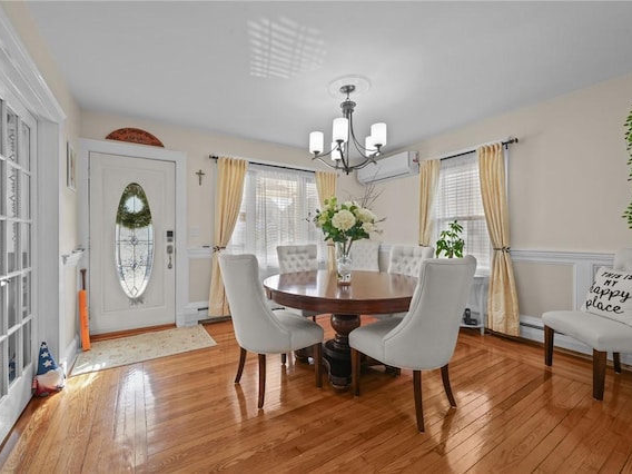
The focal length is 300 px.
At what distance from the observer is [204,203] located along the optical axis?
12.2ft

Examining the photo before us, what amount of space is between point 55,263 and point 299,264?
7.18 feet

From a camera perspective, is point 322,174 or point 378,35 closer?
point 378,35

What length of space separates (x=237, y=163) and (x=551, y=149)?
3437mm

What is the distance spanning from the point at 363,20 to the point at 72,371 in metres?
3.35

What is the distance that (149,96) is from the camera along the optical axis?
2777 millimetres

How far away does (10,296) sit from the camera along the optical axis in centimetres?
170

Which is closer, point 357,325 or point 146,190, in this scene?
point 357,325

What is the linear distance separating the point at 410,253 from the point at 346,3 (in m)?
2.27

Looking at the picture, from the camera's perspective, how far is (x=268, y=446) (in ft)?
5.09

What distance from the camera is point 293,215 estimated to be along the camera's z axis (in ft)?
14.6

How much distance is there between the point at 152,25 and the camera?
1834mm

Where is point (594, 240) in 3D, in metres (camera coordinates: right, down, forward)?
(2.49, 0.03, 2.76)

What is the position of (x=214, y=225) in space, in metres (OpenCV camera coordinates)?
(-1.31, -0.15, 3.77)

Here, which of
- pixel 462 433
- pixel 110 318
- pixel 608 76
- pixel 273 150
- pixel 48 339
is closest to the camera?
pixel 462 433

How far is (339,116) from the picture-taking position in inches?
128

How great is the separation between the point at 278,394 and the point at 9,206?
205cm

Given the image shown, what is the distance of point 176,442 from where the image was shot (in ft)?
5.15

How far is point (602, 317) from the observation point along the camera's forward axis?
2.30 meters

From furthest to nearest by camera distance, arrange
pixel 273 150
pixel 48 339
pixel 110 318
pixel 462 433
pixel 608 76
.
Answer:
pixel 273 150
pixel 110 318
pixel 608 76
pixel 48 339
pixel 462 433

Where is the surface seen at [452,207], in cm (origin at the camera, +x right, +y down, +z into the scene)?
(173, -38, 387)

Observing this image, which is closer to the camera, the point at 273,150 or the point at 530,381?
the point at 530,381

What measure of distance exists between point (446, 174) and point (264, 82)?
2596mm
